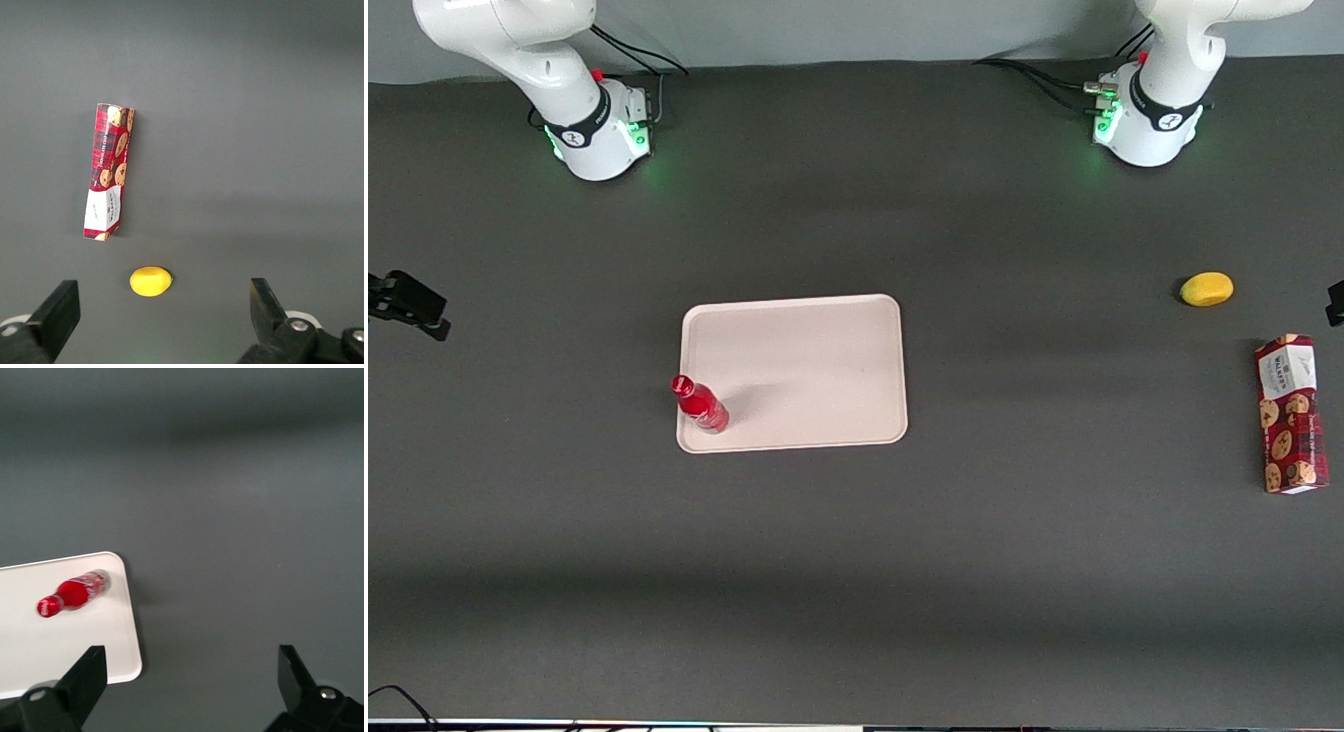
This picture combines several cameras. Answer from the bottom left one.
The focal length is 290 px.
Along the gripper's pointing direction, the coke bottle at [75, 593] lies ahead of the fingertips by 30.0 centimetres.
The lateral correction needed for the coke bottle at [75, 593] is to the left.
